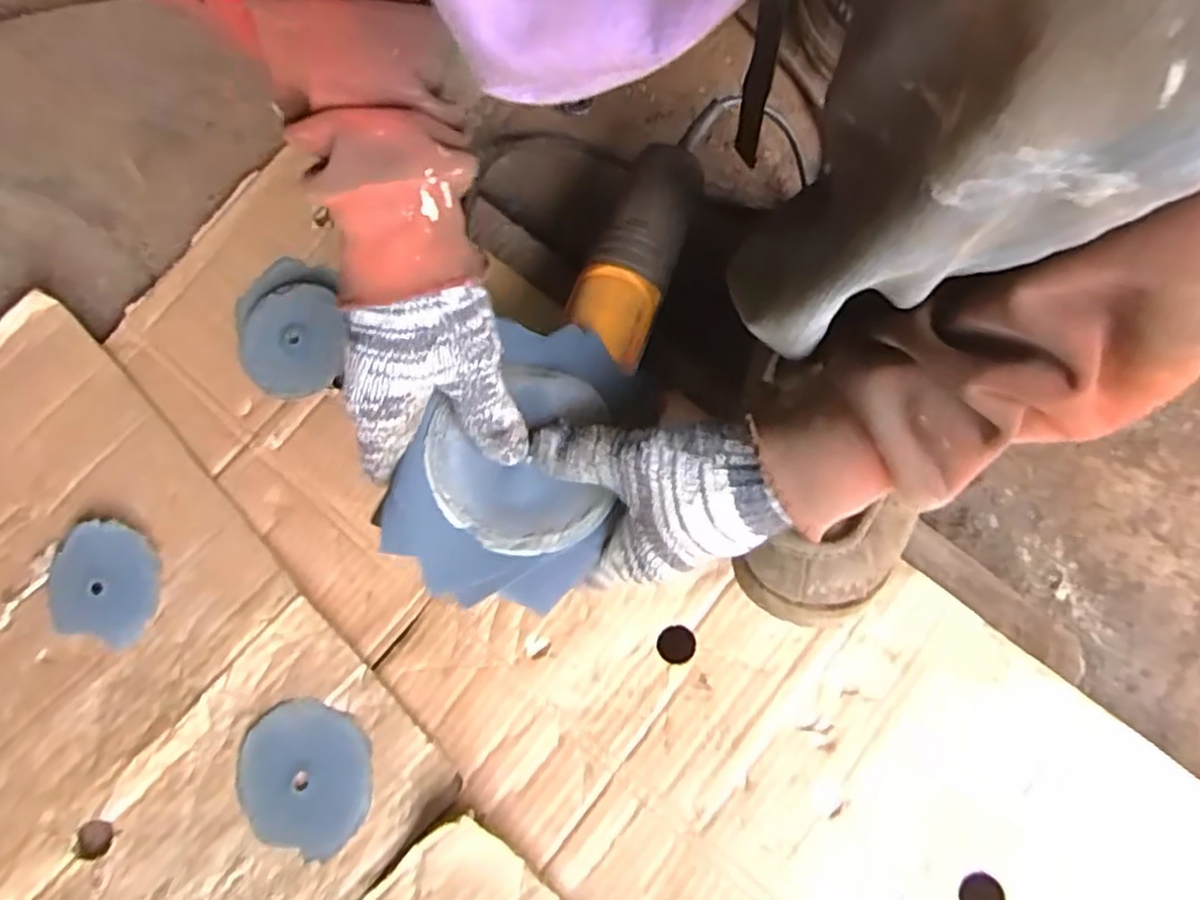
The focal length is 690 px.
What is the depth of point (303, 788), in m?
0.442
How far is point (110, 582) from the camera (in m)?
0.477
